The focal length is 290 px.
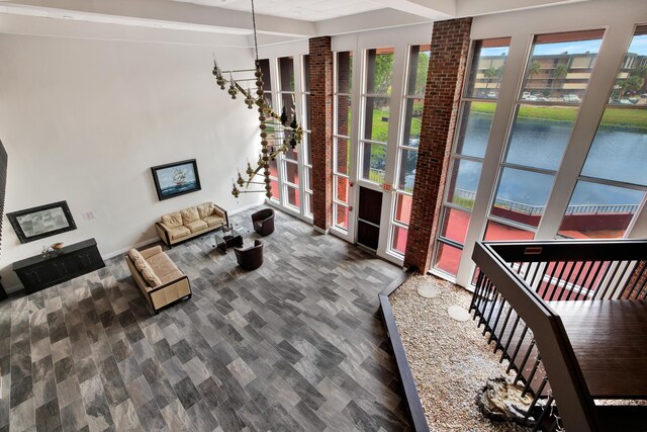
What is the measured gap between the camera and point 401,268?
7066 millimetres

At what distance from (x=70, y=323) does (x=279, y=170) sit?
646 centimetres

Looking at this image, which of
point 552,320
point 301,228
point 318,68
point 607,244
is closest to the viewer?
point 552,320

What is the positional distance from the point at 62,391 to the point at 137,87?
21.1ft

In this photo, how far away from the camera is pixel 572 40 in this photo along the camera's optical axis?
4.07 metres

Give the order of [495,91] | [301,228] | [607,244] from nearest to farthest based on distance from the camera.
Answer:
[607,244]
[495,91]
[301,228]

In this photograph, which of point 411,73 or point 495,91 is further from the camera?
point 411,73

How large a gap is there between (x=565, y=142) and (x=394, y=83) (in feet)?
10.3

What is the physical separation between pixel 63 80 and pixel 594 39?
9.45 m

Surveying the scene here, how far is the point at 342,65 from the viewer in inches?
277

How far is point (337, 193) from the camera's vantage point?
8.38 metres

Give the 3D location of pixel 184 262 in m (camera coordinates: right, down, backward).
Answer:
(-3.58, 1.20, -7.49)

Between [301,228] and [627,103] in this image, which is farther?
[301,228]

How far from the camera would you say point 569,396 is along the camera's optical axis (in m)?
1.43

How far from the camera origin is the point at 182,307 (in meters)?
6.04

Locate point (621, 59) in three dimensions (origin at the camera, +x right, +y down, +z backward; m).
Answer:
(3.80, -2.00, -3.71)

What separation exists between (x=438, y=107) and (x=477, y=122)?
0.75m

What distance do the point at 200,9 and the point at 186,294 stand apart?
531 centimetres

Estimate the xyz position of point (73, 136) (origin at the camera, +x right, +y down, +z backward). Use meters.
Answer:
(-5.59, -1.78, -6.49)

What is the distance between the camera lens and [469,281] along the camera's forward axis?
606cm

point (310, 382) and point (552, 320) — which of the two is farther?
point (310, 382)

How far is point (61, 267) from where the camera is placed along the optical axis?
6707mm

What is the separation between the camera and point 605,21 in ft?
12.1
